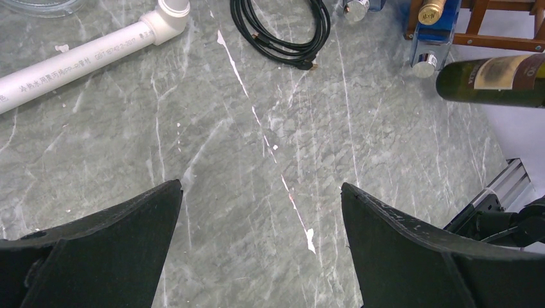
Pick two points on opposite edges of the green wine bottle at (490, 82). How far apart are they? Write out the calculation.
Real size ≈ 7.1 cm
Opposite edges: (490, 58), (490, 103)
Apparent size = 103 - 58 = 45 px
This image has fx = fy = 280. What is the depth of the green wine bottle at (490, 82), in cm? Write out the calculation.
Depth = focal length * real size / apparent size = 280 * 7.1 / 45 = 44.2 cm
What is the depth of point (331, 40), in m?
0.47
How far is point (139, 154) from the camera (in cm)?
29.8
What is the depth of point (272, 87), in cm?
39.6
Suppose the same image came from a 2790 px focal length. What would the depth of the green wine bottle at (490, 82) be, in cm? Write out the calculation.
Depth = focal length * real size / apparent size = 2790 * 7.1 / 45 = 440.2 cm
